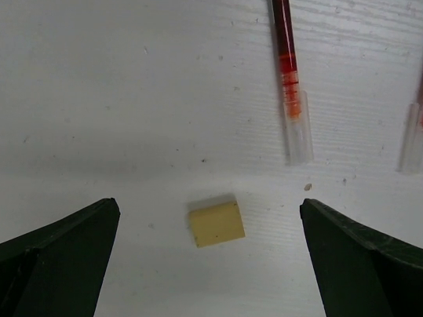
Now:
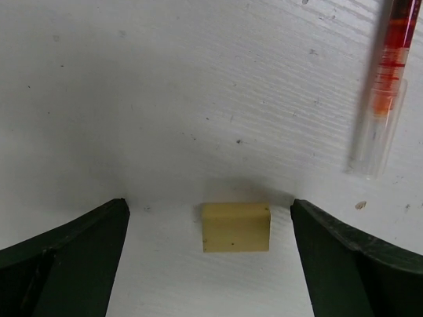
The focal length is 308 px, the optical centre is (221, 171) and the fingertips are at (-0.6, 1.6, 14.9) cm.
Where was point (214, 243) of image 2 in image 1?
[203, 238]
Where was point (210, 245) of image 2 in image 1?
[201, 241]
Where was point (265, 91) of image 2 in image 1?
[211, 122]
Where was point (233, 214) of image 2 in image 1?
[212, 214]
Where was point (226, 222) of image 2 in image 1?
[208, 220]
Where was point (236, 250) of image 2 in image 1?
[221, 241]
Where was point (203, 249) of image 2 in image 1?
[197, 246]
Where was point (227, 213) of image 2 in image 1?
[208, 214]
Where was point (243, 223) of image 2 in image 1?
[220, 218]
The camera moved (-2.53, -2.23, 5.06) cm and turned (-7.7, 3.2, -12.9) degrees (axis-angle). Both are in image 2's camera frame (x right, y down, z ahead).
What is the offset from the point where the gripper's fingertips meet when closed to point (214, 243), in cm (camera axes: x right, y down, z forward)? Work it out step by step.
Same point in image 1: (203, 238)
Lens distortion: small
With the camera's turn undone = (203, 238) rotated by (7.7, -3.2, 12.9) degrees = (177, 189)
Disparity in y = 189 − 243 = -54 px
Pixels from centre = 189 − 171 = 18 px
Depth = (focal length × move down − pixels from centre × move ahead) / disparity = (308 × (-2.23) − 18 × 5.06) / (-54) = (-686.84 − 91.08) / (-54) = -777.92 / (-54) = 14.4 cm
Right of the camera = (x − centre x) × depth / focal length = (214 − 221) × 14.4 / 308 = -0.3 cm
Down from the camera = (y − centre y) × depth / focal length = (243 − 171) × 14.4 / 308 = 3.4 cm
Offset = (right, down, depth) − fingertips = (-0.3, 3.4, 14.4) − (-0.6, 1.6, 14.9) = (0.3, 1.8, -0.5) cm
If I closed now, would that point be between the fingertips? yes
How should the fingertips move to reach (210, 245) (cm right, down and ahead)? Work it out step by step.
Same point in image 1: (201, 241)
Lens distortion: small
With the camera's turn undone = (201, 241) rotated by (7.7, -3.2, 12.9) degrees = (174, 191)
Disparity in y = 191 − 245 = -54 px
Pixels from centre = 191 − 171 = 20 px
Depth = (focal length × move down − pixels from centre × move ahead) / disparity = (308 × (-2.23) − 20 × 5.06) / (-54) = (-686.84 − 101.2) / (-54) = -788.04 / (-54) = 14.6 cm
Right of the camera = (x − centre x) × depth / focal length = (210 − 221) × 14.6 / 308 = -0.5 cm
Down from the camera = (y − centre y) × depth / focal length = (245 − 171) × 14.6 / 308 = 3.5 cm
Offset = (right, down, depth) − fingertips = (-0.5, 3.5, 14.6) − (-0.6, 1.6, 14.9) = (0.1, 1.9, -0.3) cm
If I closed now, would that point be between the fingertips? yes
